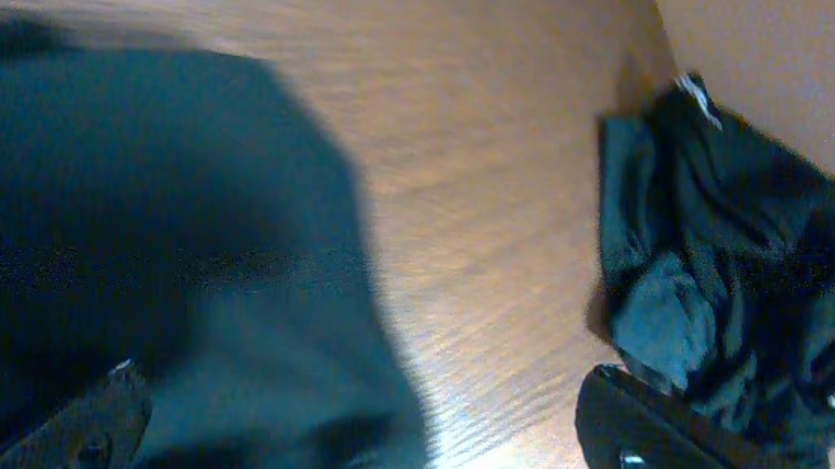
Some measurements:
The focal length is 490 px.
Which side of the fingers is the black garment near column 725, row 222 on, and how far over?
right by 9.1 in

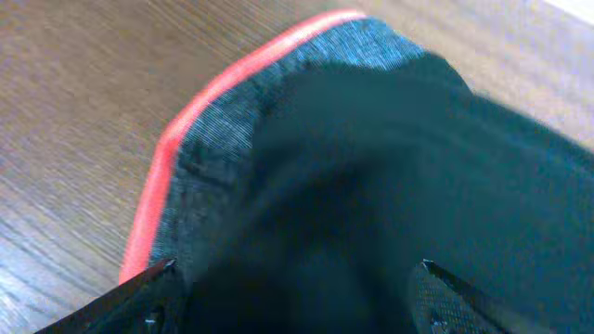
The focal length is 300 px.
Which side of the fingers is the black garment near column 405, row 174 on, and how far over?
right by 2.5 in

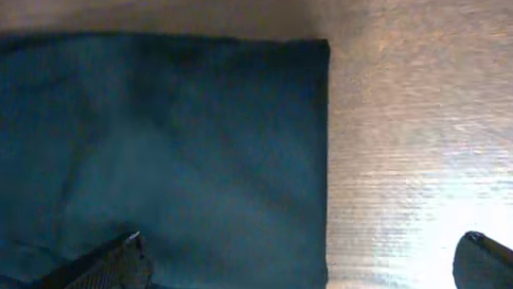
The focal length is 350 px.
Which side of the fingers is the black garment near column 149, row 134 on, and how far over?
left by 3.5 in

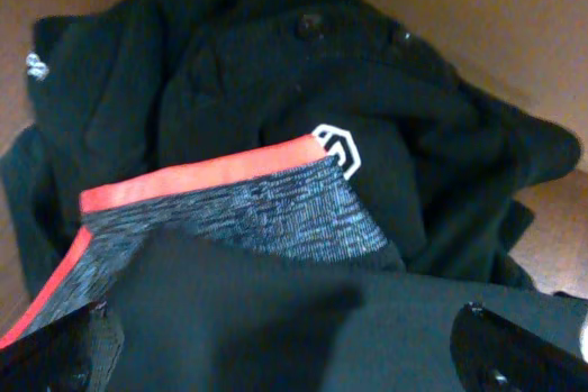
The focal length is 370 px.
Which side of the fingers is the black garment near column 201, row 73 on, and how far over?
left by 1.3 in

